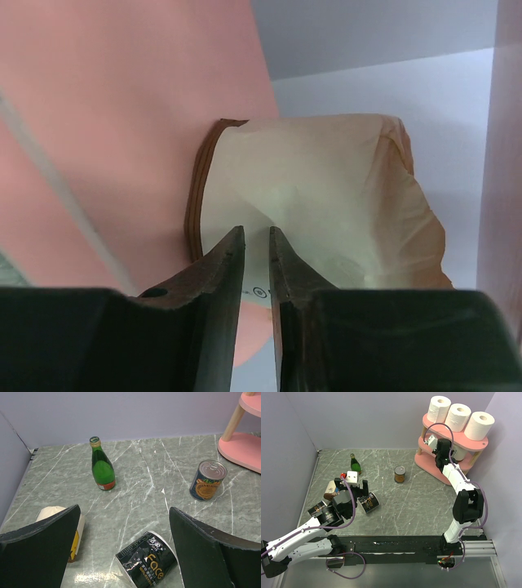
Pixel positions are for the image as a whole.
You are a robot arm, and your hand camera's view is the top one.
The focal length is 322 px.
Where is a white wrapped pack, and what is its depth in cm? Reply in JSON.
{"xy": [326, 196], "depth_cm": 14.9}
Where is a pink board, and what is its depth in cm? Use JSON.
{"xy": [122, 98], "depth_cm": 15.0}
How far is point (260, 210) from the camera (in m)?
0.159
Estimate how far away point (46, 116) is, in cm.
12.3
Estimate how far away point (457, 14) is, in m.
0.316
